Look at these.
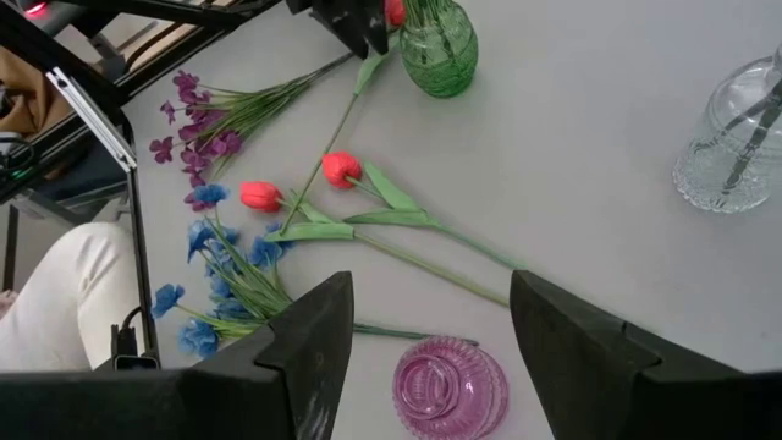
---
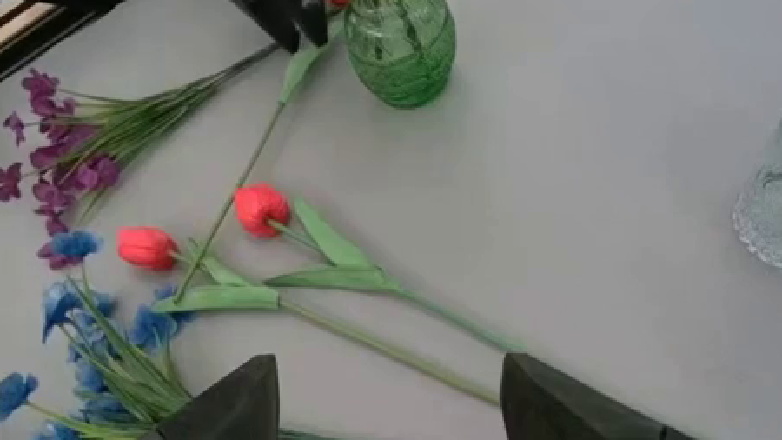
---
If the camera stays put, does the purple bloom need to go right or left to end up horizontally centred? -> right
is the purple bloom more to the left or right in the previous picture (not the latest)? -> left
